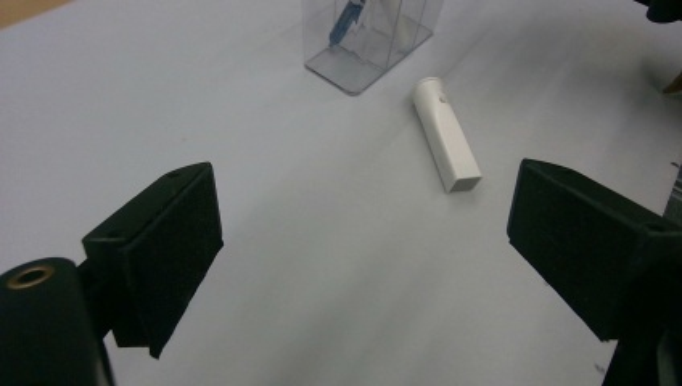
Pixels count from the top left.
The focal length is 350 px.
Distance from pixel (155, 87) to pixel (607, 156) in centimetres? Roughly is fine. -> 36
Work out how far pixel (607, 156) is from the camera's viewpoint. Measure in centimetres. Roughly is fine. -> 27
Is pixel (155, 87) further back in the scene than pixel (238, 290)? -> Yes.
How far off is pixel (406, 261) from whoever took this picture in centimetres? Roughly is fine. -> 21
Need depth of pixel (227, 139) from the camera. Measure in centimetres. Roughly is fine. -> 25
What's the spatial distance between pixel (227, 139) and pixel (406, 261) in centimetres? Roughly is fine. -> 15
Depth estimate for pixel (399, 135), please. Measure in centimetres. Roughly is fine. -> 27
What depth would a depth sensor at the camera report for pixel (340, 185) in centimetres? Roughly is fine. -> 24
